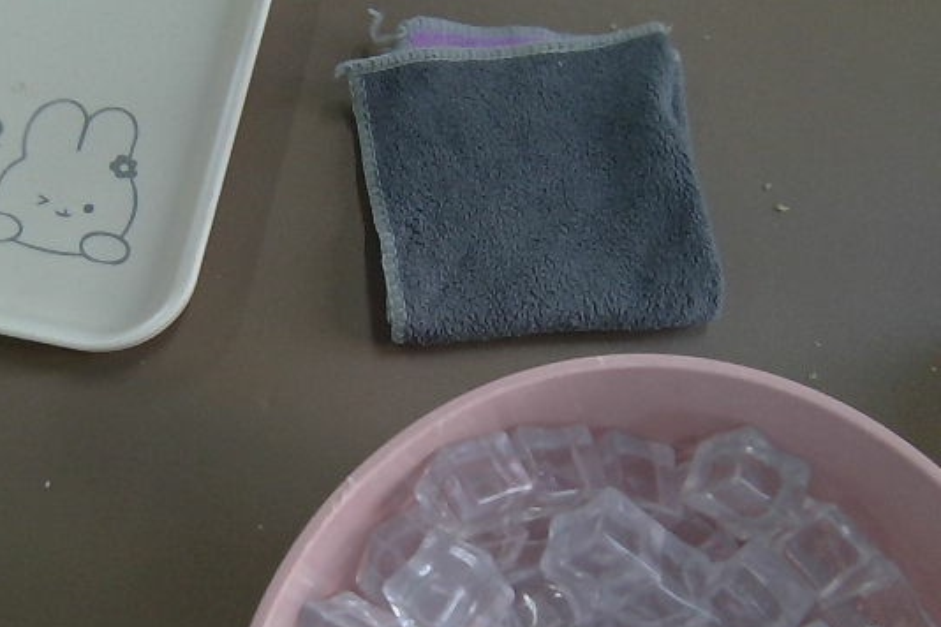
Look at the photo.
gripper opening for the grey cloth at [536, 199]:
12.0 centimeters
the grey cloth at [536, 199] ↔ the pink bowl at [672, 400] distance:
12.0 centimeters
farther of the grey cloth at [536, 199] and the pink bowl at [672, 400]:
The grey cloth
